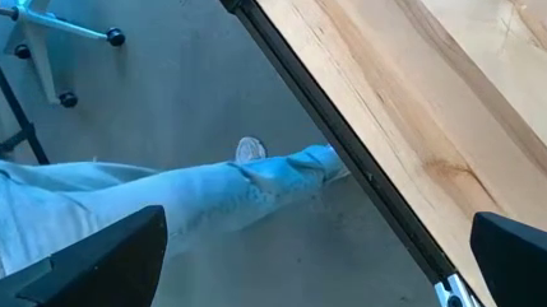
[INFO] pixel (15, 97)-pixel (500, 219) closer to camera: Pixel (500, 219)
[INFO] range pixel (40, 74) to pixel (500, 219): 205.9 cm
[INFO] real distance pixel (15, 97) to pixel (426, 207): 229.6 cm
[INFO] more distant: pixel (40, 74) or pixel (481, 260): Pixel (40, 74)
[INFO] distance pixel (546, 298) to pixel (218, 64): 140.0 cm
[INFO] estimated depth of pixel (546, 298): 7.9 cm
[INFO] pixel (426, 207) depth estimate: 29.9 cm
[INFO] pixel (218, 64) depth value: 141.9 cm
